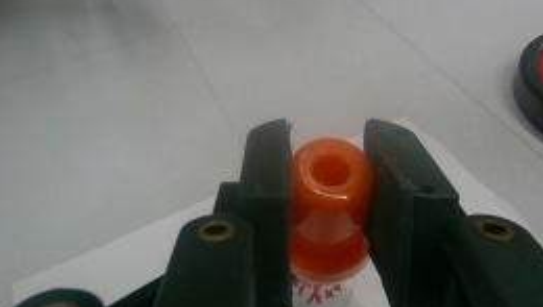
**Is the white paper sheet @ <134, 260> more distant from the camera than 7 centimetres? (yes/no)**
yes

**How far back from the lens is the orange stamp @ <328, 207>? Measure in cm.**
That's 8 centimetres.

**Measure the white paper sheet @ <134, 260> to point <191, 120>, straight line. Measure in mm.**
Roughly 63 millimetres in a straight line.

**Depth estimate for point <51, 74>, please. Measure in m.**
It's roughly 0.22 metres from the lens.

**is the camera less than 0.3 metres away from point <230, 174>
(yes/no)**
yes

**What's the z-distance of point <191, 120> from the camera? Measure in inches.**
Point <191, 120> sits about 7 inches away.

